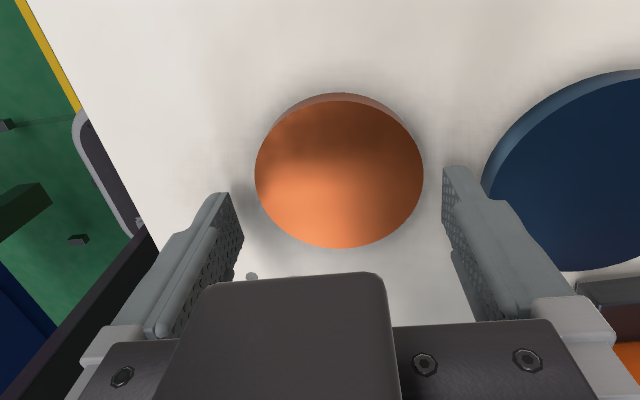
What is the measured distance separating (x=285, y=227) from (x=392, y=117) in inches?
2.90

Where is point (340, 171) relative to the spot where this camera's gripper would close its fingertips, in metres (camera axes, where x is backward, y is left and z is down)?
(0.007, -0.002, -0.015)

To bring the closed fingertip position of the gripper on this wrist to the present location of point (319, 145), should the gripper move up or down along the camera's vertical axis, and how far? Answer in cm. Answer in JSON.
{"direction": "up", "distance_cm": 2.6}

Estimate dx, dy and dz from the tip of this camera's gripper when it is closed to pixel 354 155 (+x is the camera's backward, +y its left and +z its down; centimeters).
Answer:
(1.1, -0.8, -2.2)

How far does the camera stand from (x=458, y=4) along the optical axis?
0.12 meters

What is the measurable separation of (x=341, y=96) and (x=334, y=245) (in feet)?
0.24

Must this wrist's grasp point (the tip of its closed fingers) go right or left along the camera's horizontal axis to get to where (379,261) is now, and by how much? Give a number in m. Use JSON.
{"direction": "right", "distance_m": 0.027}

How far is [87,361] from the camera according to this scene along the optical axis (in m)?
0.09

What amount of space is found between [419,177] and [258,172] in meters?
0.07

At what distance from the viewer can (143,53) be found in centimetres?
14.1

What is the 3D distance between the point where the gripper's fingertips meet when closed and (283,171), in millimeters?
28

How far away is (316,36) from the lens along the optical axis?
0.13m

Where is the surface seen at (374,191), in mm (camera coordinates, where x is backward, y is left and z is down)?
(-156, -25, -4)

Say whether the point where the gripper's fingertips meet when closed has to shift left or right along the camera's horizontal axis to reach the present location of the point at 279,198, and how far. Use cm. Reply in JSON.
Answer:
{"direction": "left", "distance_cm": 2.6}

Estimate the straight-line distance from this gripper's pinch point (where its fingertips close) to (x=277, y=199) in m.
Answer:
0.03

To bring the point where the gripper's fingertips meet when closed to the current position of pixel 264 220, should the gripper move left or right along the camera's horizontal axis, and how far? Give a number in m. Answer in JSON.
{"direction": "left", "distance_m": 0.037}

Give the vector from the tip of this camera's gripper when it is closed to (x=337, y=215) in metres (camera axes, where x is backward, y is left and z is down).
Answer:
(-0.006, -0.001, 0.005)

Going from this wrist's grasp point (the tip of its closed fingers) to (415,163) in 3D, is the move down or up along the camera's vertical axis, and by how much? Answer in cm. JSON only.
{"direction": "up", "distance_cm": 1.8}

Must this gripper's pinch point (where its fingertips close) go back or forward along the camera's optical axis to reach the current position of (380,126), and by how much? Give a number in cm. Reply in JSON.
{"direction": "back", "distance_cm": 1.9}

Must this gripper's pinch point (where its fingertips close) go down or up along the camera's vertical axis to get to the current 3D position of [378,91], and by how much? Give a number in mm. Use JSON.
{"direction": "up", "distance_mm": 48}
